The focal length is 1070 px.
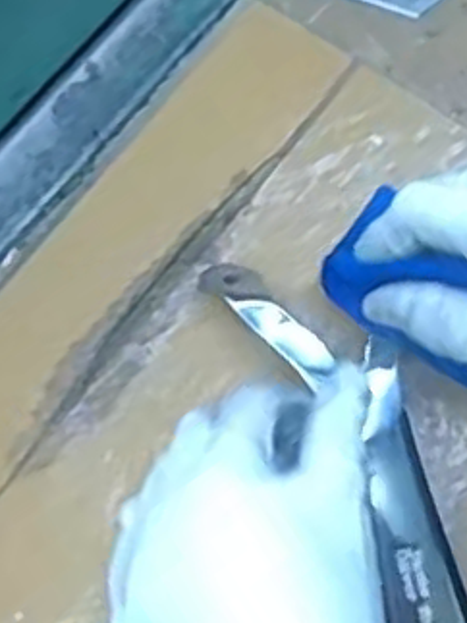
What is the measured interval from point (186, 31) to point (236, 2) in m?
0.026

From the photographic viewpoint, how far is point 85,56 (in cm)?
45.5

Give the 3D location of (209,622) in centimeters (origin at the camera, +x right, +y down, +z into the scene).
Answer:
(-0.7, 9.1, 32.9)

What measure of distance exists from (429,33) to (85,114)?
151mm

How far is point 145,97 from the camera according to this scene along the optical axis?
1.471ft

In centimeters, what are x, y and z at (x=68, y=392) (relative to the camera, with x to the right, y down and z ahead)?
(-6.2, 3.0, 41.6)

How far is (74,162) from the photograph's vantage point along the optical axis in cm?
44.2

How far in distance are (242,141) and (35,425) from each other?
0.998ft

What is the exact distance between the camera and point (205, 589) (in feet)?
1.084

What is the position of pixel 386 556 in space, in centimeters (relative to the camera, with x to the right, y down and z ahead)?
(5.2, 8.2, 37.2)

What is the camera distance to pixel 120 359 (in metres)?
0.420

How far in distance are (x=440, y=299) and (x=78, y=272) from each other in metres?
0.335

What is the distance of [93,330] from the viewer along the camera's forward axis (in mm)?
421

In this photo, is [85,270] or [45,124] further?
[85,270]

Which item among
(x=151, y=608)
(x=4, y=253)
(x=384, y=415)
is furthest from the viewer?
(x=4, y=253)

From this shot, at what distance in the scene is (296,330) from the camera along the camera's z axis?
15.45 inches

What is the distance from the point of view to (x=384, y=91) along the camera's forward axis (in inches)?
17.36

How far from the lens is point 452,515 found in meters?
0.396

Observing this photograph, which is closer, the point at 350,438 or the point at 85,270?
the point at 350,438

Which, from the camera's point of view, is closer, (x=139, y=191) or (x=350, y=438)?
(x=350, y=438)

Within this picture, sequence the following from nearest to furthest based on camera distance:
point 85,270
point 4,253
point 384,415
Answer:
1. point 384,415
2. point 4,253
3. point 85,270

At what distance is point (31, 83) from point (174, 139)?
0.694 ft

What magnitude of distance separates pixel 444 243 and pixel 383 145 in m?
0.093
